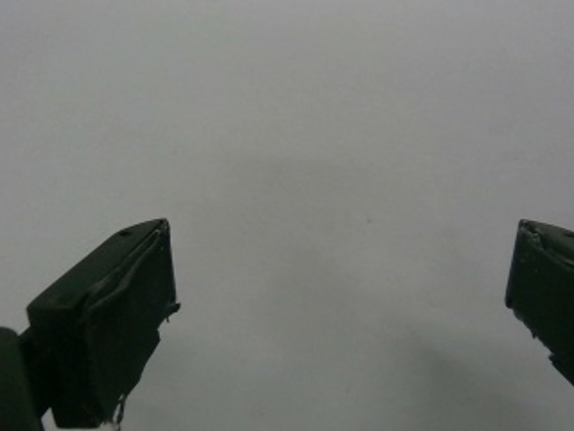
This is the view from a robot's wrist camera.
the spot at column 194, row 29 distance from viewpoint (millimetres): 231
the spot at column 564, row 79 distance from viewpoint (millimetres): 187
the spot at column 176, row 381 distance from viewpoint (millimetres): 123
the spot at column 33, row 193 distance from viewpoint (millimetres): 169
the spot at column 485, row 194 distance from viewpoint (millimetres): 153
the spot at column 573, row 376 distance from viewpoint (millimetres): 73
